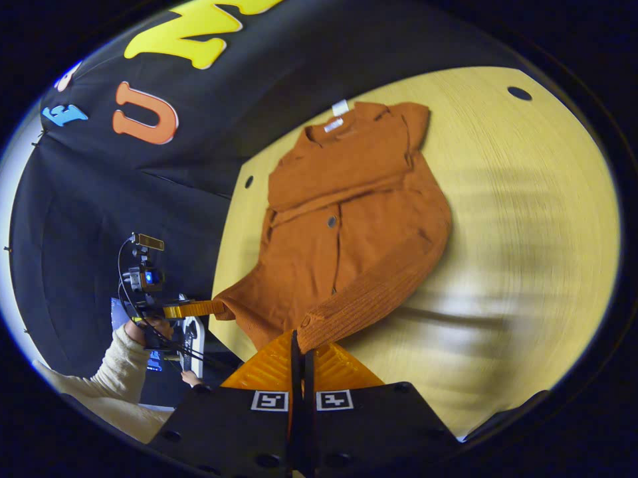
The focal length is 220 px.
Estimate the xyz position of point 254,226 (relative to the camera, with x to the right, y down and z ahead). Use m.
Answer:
(-0.189, -0.044, 0.606)

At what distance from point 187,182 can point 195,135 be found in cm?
46.8

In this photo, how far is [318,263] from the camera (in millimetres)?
367

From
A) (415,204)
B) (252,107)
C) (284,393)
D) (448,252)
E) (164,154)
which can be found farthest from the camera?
(164,154)

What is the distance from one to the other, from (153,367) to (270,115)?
1662mm

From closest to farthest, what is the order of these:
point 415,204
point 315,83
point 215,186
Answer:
point 415,204 → point 315,83 → point 215,186

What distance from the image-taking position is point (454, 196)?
242mm

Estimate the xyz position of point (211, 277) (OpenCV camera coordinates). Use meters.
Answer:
(-0.693, 0.286, 1.248)

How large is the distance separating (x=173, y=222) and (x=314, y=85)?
1016 millimetres

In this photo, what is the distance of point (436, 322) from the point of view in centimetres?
21.0

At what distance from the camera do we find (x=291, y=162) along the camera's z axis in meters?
0.535

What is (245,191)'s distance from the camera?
0.733 metres

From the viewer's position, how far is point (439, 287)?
22.6 centimetres

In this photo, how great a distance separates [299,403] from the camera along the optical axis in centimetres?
5.9

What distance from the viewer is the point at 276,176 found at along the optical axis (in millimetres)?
541

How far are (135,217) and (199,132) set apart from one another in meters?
0.713

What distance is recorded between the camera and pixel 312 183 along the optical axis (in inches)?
16.69

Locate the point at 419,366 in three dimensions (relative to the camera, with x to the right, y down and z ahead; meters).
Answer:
(0.129, 0.176, 0.199)

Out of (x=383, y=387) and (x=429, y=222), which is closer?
(x=383, y=387)

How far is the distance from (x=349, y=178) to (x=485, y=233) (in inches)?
9.34

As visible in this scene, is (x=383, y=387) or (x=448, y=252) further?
(x=448, y=252)

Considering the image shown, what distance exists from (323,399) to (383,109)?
478 millimetres
